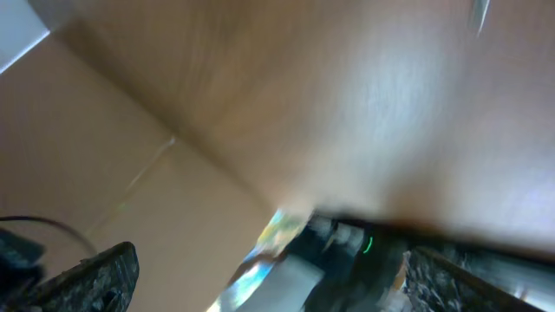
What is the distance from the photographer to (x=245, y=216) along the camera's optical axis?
0.905 metres

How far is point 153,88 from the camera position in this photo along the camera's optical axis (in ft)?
1.836

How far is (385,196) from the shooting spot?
331mm

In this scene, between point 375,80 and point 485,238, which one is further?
point 485,238

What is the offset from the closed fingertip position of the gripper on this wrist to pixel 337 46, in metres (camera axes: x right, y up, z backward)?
(0.042, 0.108, -0.093)

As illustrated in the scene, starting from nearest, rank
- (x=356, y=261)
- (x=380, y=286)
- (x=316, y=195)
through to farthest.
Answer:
(x=380, y=286) < (x=356, y=261) < (x=316, y=195)

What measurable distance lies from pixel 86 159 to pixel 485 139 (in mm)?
858

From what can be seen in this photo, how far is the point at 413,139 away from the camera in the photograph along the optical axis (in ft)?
0.715

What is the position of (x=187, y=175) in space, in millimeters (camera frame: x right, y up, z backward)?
(-263, -60, -848)

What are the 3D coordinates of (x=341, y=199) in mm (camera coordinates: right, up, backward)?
(101, -68, -432)

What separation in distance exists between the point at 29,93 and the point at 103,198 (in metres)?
0.322

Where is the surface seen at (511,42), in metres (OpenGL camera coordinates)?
(0.106, 0.051, -0.125)

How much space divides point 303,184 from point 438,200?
24.3 centimetres

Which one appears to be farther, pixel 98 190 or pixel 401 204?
pixel 98 190

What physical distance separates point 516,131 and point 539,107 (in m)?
0.021

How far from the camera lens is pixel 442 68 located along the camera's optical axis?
0.508 ft

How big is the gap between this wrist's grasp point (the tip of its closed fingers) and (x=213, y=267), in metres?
0.837

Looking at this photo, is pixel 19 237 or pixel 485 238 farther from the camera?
pixel 485 238

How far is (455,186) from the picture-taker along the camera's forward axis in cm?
23.5

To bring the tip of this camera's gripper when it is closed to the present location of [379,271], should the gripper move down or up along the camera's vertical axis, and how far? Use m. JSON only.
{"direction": "down", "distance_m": 0.118}

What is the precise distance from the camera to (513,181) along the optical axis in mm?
191

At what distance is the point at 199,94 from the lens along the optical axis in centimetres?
42.2

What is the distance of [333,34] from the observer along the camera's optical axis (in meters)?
0.180

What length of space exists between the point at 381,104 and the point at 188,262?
2.582 ft

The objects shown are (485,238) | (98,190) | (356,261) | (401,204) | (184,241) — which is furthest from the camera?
(184,241)

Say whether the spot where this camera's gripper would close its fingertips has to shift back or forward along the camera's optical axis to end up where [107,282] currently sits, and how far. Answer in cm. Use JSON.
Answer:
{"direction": "back", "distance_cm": 1.7}

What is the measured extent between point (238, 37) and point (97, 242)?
74.7 cm
